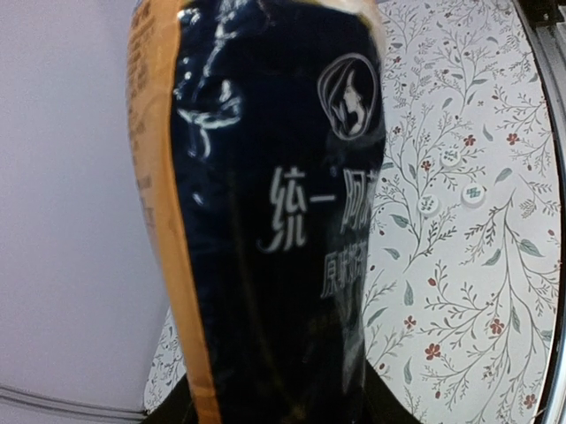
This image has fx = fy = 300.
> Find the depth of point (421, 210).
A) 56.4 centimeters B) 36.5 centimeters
B)
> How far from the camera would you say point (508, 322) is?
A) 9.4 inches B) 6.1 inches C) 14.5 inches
A)
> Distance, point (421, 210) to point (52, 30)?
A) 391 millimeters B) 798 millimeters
B)
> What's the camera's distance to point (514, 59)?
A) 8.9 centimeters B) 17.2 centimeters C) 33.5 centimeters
C)
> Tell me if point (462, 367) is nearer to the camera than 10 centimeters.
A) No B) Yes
A)
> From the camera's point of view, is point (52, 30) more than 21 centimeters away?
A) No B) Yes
B)
